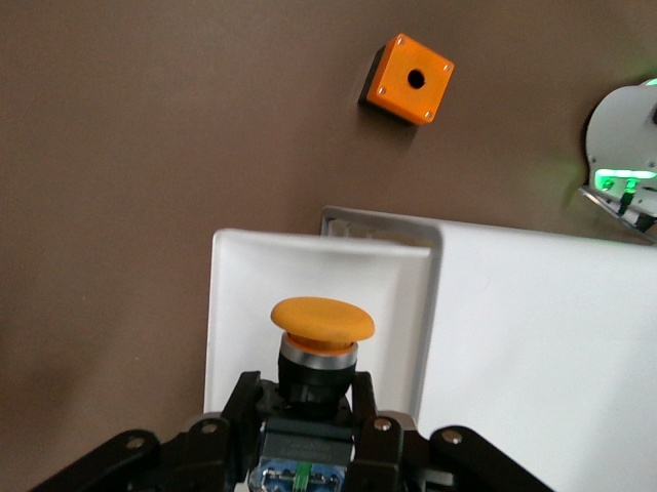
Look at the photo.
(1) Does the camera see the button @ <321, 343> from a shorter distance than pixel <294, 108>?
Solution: Yes.
